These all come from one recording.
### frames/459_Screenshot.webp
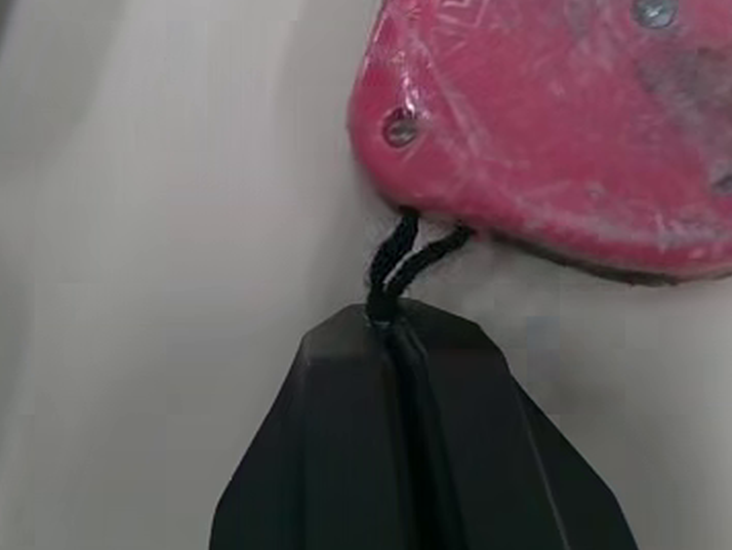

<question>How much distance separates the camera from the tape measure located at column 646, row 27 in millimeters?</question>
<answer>about 90 millimetres</answer>
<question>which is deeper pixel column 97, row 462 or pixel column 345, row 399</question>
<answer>pixel column 97, row 462</answer>
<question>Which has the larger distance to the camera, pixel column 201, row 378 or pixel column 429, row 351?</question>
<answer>pixel column 201, row 378</answer>
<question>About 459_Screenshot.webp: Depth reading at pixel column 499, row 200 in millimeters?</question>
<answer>about 90 millimetres</answer>
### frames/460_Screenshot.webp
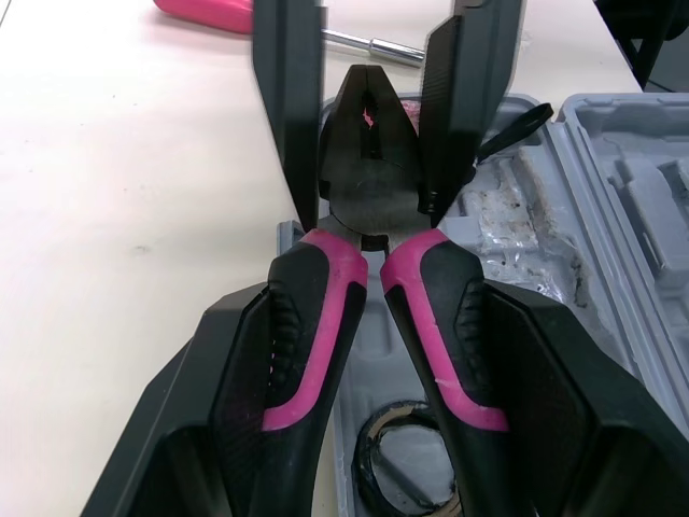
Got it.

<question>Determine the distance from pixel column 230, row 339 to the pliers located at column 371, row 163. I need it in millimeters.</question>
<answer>about 59 millimetres</answer>
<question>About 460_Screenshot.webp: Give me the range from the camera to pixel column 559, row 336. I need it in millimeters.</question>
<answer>about 66 millimetres</answer>
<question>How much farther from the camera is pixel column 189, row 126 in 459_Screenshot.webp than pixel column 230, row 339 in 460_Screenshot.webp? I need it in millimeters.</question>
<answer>39 millimetres</answer>
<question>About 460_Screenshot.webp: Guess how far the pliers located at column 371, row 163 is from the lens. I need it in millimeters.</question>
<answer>about 108 millimetres</answer>
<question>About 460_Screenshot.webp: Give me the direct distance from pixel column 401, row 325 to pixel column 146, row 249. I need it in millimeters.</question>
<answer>about 155 millimetres</answer>
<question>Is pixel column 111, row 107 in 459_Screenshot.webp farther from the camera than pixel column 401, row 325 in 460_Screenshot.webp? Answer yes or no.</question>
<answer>yes</answer>
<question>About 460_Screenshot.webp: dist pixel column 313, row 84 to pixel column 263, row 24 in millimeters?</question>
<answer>about 17 millimetres</answer>
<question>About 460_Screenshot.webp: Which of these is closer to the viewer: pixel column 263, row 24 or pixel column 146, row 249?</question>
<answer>pixel column 263, row 24</answer>
